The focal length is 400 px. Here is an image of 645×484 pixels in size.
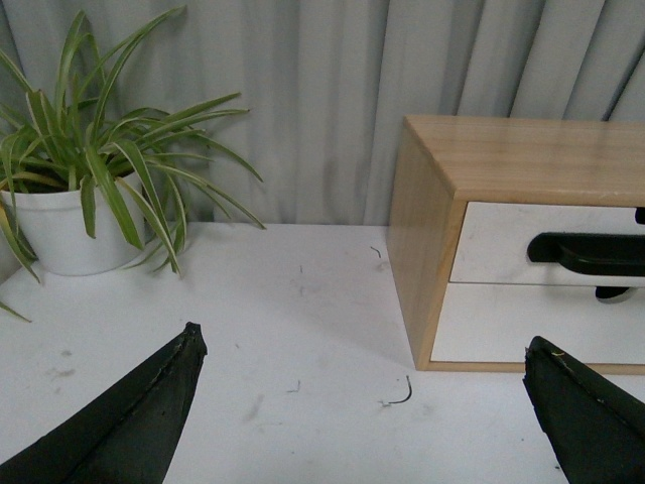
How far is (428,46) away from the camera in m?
0.53

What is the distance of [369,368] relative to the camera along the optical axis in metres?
0.43

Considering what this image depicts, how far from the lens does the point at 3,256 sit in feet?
1.76

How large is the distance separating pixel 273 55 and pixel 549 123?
384 mm

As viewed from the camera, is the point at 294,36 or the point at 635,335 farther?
the point at 294,36

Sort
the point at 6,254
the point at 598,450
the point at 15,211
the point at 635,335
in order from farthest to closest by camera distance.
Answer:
the point at 6,254 > the point at 15,211 > the point at 635,335 > the point at 598,450

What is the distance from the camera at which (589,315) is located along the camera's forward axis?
0.38 meters

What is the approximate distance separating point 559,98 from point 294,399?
53.4 centimetres

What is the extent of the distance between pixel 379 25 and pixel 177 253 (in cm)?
43.0

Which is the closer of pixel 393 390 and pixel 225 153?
pixel 393 390

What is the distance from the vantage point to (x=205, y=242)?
2.114 ft

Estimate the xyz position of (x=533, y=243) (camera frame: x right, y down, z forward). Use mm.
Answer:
(179, -4, 339)

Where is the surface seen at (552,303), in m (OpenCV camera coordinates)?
(0.216, 0.052, 0.374)

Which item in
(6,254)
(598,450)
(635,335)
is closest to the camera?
(598,450)

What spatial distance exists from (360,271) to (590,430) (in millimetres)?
513

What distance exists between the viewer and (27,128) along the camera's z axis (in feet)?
1.62

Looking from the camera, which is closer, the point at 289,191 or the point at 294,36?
the point at 294,36

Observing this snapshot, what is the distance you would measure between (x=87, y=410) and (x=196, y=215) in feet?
2.16

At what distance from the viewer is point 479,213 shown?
32.7 centimetres

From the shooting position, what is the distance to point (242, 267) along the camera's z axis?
1.934 ft

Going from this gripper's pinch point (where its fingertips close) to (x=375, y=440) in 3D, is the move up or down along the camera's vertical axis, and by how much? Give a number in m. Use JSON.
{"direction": "down", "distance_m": 0.152}

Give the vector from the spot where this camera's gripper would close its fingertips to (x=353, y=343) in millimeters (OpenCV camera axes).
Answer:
(27, 89, 366)

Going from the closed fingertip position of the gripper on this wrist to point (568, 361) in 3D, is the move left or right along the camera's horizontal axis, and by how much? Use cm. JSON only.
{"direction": "right", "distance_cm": 4.5}

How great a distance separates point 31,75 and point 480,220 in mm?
615

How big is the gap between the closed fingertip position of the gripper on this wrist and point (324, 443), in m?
0.30

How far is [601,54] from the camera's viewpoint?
20.87 inches

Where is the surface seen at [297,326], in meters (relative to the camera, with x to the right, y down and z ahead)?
(-0.030, 0.095, 0.489)
